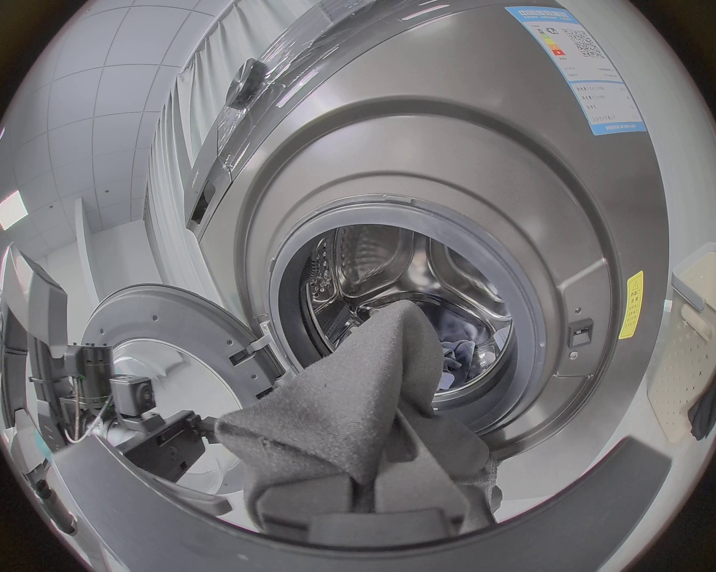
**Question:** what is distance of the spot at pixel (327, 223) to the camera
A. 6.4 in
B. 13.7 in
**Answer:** A

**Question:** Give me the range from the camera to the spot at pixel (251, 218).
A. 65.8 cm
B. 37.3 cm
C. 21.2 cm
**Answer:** C

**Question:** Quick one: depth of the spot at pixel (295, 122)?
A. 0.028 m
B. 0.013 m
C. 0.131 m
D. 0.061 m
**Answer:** C

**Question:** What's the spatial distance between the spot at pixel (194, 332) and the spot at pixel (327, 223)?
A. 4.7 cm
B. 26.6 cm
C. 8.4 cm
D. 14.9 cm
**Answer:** B

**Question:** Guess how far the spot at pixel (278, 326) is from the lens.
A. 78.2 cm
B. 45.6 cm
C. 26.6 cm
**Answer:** C

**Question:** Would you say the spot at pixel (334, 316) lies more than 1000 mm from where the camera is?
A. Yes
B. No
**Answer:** B

